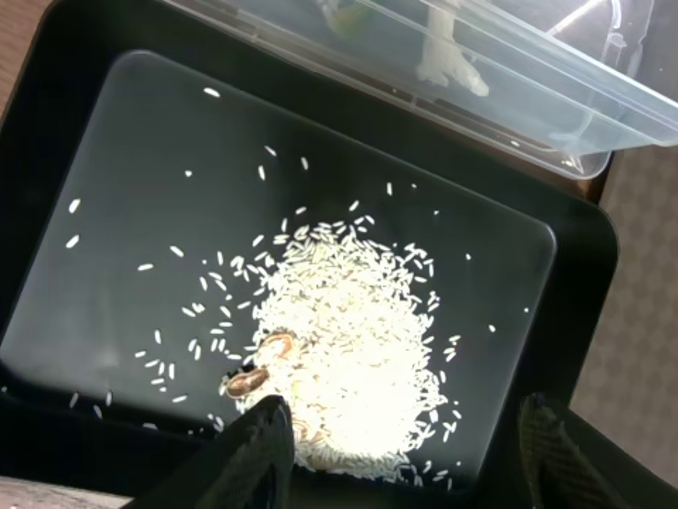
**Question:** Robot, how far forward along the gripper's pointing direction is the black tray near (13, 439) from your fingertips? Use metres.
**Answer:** 0.061

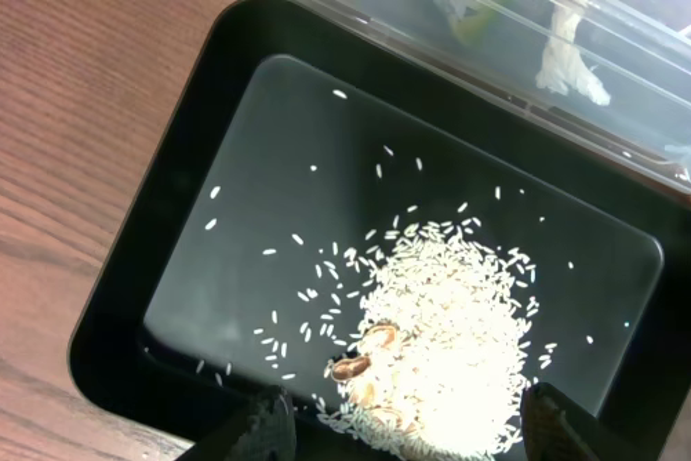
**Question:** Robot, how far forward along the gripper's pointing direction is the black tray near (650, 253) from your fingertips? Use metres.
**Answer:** 0.158

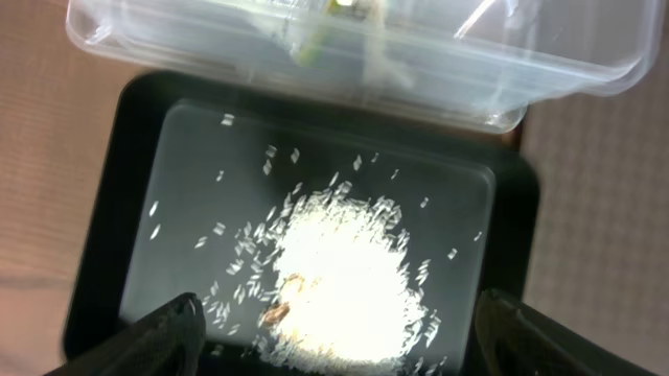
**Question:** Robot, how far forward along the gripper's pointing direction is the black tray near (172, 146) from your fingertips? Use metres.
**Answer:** 0.151

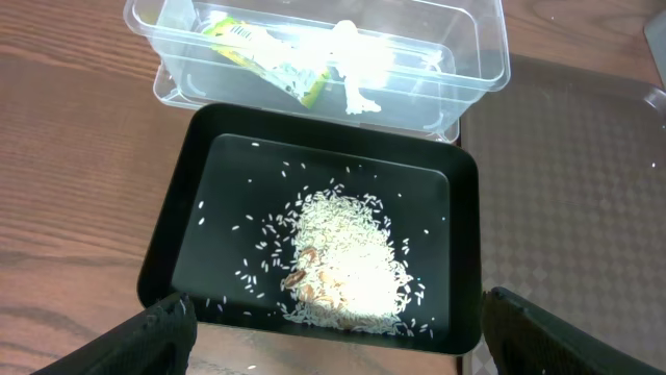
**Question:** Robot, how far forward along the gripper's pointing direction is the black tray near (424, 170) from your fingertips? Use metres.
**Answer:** 0.258

